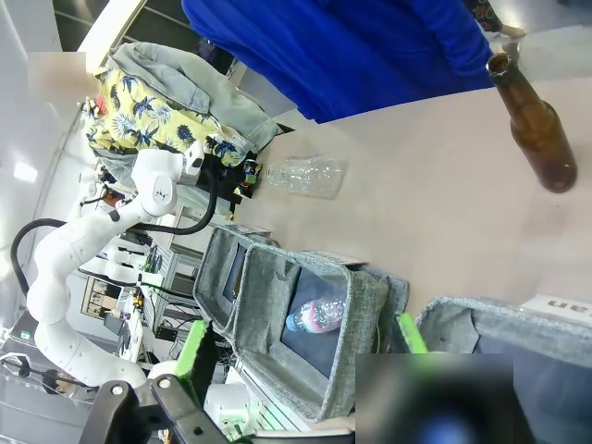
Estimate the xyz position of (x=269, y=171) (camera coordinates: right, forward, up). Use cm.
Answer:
(-7.5, 92.5, 16.0)

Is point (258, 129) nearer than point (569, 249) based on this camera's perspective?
No

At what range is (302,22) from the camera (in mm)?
520

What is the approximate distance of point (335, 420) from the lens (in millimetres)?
461

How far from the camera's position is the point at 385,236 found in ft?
1.678

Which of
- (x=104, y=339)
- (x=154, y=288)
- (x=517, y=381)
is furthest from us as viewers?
(x=104, y=339)

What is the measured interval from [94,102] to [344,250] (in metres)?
1.003

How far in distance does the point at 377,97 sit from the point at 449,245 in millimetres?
363

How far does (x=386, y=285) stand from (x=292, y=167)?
0.472m

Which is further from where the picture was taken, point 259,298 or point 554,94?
point 259,298

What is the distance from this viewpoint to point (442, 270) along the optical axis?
408mm

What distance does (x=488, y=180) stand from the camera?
385 mm

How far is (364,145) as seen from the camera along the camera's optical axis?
626mm

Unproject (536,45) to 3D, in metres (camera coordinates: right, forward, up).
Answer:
(1.147, 1.120, 0.872)

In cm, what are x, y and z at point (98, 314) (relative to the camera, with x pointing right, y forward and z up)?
(-210.5, 304.9, -90.7)

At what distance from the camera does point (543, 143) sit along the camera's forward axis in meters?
0.237

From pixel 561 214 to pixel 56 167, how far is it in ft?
20.330

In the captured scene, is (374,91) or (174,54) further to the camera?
(174,54)

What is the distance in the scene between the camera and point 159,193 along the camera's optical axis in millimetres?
751

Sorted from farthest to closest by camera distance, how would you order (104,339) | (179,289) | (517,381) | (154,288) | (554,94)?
(104,339), (179,289), (154,288), (554,94), (517,381)

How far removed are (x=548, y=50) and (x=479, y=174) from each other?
1.360 metres

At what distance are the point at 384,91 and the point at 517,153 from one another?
322 mm

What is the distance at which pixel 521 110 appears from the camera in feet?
0.736
